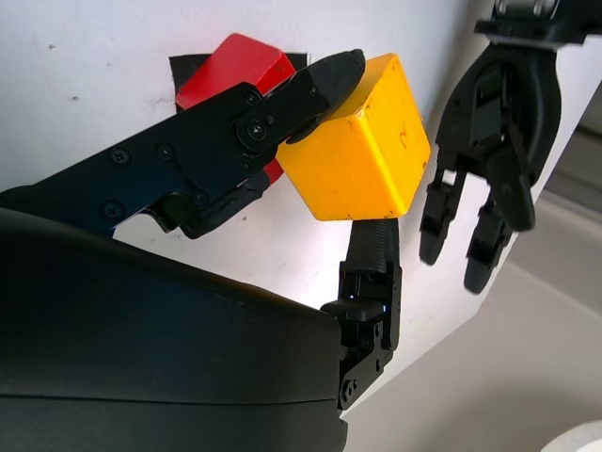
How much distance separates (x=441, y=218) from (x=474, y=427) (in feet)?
2.25

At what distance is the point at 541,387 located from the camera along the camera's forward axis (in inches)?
35.96

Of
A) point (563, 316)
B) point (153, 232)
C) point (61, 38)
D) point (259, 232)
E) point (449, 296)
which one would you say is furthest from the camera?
point (563, 316)

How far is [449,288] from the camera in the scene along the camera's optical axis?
27.26 inches

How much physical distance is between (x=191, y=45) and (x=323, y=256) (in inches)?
8.97

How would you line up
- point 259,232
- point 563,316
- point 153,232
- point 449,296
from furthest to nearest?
point 563,316
point 449,296
point 259,232
point 153,232

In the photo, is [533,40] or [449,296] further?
[449,296]

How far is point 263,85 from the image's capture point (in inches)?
6.51

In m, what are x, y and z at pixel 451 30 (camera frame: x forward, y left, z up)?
(0.308, -0.120, 0.165)

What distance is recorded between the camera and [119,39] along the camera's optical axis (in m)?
0.16

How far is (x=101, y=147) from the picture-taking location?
0.597ft

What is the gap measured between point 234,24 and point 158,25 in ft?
0.13

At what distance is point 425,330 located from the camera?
73.8cm

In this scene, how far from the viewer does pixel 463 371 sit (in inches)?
33.73

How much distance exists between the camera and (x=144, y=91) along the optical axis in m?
0.18

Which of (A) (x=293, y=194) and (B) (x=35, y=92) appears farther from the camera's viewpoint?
(A) (x=293, y=194)

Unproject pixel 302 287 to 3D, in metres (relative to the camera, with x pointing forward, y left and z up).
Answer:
(0.370, 0.006, -0.060)

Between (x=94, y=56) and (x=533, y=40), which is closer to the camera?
(x=94, y=56)

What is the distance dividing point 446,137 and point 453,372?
704 millimetres

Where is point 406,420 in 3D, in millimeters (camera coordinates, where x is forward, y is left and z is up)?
(758, -202, -399)

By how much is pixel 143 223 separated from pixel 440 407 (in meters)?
0.80

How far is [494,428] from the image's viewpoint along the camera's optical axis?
2.698ft
